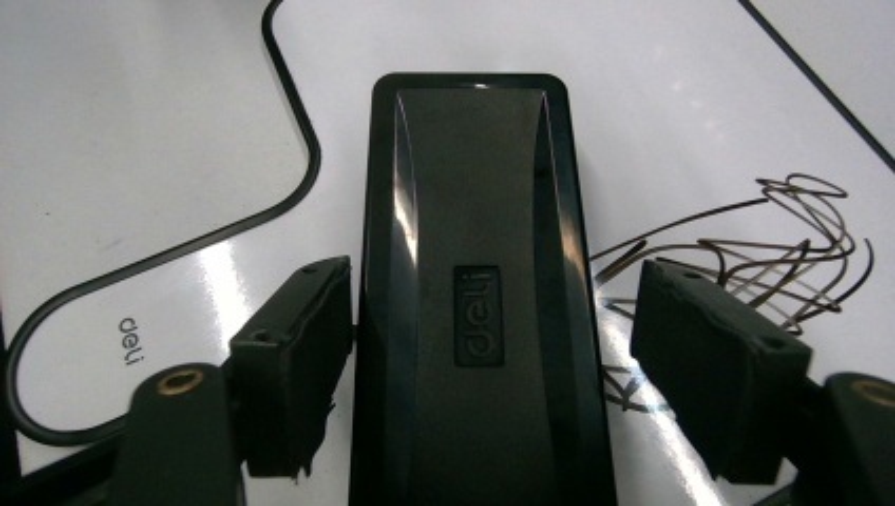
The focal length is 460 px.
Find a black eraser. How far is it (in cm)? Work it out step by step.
Location: (480, 211)
Endpoints: (362, 289), (592, 289)
Size in pixels = 592 - 362 = 230 px
Actual size ≈ 4.8 cm
Distance = focal length · actual size / size in pixels = 460 · 4.8 / 230 = 9.6 cm
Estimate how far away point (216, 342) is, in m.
0.121
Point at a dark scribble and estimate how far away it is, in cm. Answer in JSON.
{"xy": [771, 241], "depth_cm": 13.2}
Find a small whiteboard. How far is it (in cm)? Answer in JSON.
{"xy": [678, 117], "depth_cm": 14.7}
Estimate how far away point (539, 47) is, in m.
0.157
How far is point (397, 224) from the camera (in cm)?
10.1
